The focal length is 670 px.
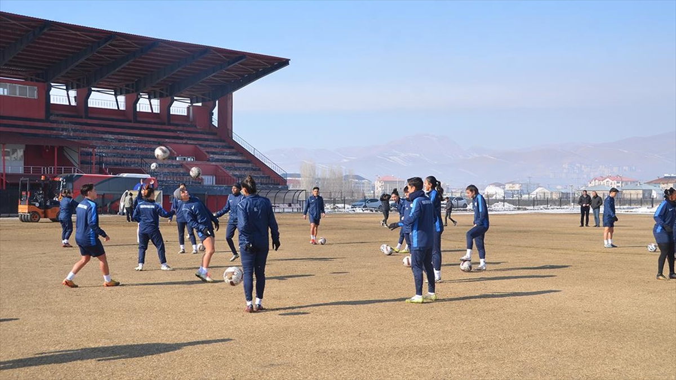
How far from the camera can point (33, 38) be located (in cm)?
5019

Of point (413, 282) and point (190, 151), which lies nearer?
point (413, 282)

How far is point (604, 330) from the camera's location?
9.10 meters

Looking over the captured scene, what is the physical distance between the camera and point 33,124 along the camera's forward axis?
5644 cm

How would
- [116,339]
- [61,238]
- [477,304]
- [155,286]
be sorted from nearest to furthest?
[116,339]
[477,304]
[155,286]
[61,238]

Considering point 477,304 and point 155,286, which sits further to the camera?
point 155,286

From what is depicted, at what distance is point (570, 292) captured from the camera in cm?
1223

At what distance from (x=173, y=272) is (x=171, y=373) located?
27.8 ft

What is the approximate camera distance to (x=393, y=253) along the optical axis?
65.4 ft

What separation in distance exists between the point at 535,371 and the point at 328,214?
5091 cm

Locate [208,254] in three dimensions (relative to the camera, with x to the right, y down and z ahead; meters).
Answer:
(-2.61, 1.29, 13.48)

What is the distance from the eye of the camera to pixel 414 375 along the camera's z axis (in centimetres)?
692

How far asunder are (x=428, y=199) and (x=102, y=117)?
5930 centimetres

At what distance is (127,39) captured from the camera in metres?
53.9

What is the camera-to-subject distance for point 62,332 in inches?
348

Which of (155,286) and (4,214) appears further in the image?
(4,214)

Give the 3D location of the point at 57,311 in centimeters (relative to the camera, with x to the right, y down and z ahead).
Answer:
(-433, 188, 1034)

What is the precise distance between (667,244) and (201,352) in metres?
10.5

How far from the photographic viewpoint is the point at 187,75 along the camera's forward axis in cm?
6544

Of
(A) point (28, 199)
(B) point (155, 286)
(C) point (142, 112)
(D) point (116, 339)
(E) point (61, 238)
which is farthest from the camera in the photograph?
(C) point (142, 112)

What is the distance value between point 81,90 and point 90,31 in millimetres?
13237

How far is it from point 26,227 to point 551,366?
102ft

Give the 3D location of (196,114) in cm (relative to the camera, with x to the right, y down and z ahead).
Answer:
(-1509, -807, 7169)
